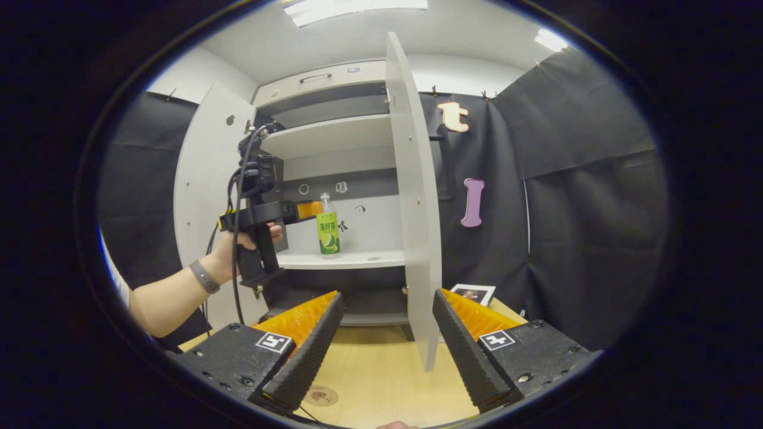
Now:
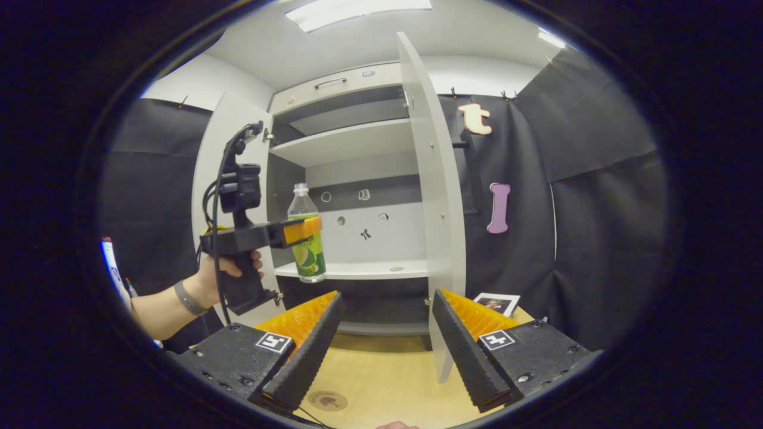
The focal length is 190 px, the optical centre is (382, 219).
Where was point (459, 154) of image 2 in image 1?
[436, 150]
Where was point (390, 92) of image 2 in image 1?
[372, 88]
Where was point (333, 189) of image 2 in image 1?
[311, 181]
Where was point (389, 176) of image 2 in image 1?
[366, 170]
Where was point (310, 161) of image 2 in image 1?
[289, 153]
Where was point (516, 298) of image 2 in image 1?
[492, 289]
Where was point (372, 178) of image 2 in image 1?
[350, 171]
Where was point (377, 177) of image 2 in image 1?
[354, 170]
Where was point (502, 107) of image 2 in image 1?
[481, 106]
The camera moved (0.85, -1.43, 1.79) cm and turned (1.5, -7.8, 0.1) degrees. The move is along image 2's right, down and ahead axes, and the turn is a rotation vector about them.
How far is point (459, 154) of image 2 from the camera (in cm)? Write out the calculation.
Same point in image 1: (436, 150)
Lens distortion: too large to triangulate
Depth by eye ≈ 86.5 cm
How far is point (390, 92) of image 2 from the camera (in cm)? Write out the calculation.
Same point in image 1: (372, 88)
Lens distortion: too large to triangulate
Depth by eye ≈ 46.4 cm
